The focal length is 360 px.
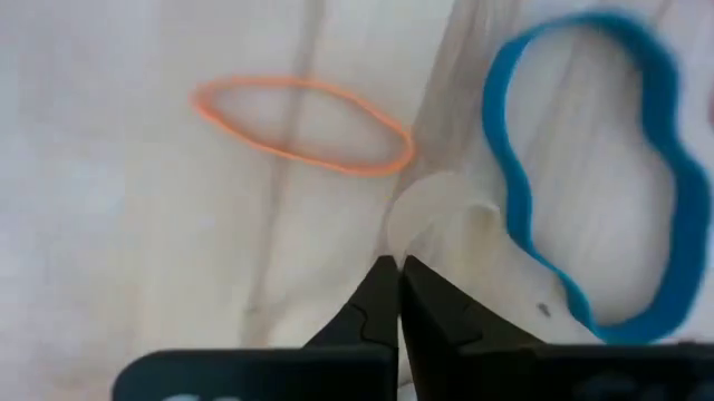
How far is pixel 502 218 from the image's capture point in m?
0.155

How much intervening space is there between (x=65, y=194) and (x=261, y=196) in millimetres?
78

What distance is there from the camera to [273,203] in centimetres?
14.8

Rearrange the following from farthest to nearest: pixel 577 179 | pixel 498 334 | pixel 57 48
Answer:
pixel 577 179 → pixel 57 48 → pixel 498 334

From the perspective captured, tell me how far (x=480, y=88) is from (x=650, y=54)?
0.199ft

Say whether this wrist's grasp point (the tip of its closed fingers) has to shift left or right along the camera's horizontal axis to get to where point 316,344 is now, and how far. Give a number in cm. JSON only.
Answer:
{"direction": "left", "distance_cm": 1.7}

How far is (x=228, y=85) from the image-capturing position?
13.1 cm

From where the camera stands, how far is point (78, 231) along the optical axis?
0.486 feet

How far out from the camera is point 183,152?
0.139 meters

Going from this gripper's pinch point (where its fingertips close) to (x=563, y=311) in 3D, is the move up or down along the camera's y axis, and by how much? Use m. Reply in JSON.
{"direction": "down", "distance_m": 0.033}

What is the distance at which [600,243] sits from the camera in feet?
0.529

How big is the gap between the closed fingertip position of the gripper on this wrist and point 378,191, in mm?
45

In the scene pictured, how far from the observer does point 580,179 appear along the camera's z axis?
15.0 cm

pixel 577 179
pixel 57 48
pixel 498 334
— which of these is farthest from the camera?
pixel 577 179

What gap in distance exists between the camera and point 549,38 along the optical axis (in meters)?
0.130

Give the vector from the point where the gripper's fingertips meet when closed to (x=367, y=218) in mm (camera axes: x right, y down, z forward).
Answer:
(-7, -13, 42)

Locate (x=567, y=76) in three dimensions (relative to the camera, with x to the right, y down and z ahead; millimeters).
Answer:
(78, -48, 135)

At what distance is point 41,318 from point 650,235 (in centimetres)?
27.8

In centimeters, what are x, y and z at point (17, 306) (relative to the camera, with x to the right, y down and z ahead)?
(-15.3, 4.6, 16.0)

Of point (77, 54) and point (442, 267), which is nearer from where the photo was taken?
point (77, 54)

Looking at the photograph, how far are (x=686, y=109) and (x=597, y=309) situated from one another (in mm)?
95

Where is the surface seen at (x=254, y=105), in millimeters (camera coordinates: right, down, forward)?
(-39, -37, 134)

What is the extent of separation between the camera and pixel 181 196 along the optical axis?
145 mm

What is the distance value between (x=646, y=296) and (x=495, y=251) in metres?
0.083

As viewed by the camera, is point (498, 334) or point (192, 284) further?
point (192, 284)

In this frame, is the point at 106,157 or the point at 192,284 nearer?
the point at 106,157

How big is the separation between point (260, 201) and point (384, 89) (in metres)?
0.066
